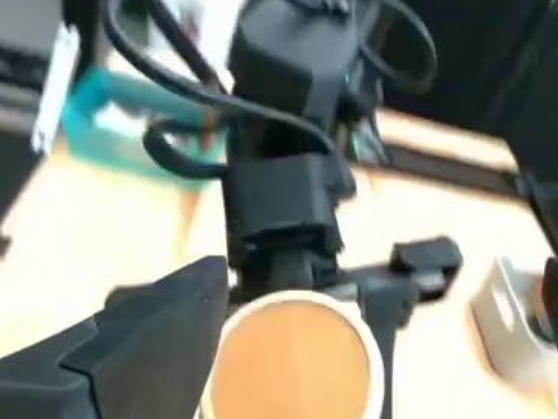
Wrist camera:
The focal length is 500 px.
Which is farther away in this picture, point (x=486, y=97) or point (x=416, y=272)?
A. point (x=486, y=97)
B. point (x=416, y=272)
-> A
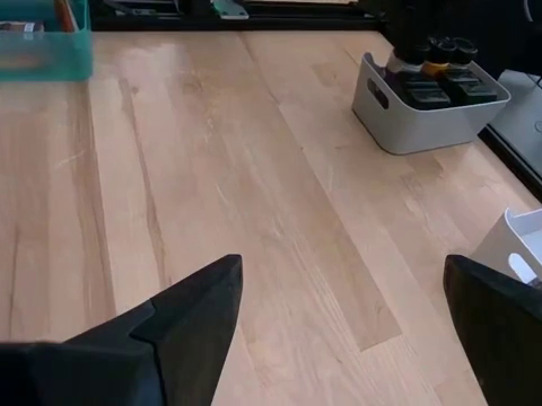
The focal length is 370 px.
Which is farther away in this picture, point (x=356, y=26) or point (x=103, y=141)?
A. point (x=103, y=141)
B. point (x=356, y=26)
-> B
